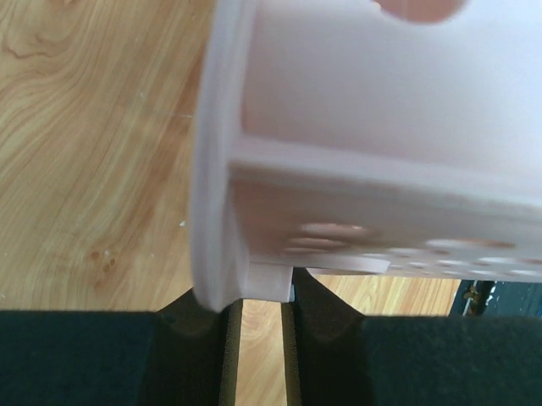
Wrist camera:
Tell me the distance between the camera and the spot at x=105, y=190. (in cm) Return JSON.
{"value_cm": 23.1}
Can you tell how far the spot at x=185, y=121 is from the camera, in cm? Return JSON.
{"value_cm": 24.5}
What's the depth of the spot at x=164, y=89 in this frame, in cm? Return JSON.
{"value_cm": 24.1}
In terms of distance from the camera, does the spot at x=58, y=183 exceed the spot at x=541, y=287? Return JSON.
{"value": false}
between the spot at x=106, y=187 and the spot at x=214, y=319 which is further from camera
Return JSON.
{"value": "spot at x=106, y=187"}
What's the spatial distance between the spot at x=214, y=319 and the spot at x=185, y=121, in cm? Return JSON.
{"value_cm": 19.5}
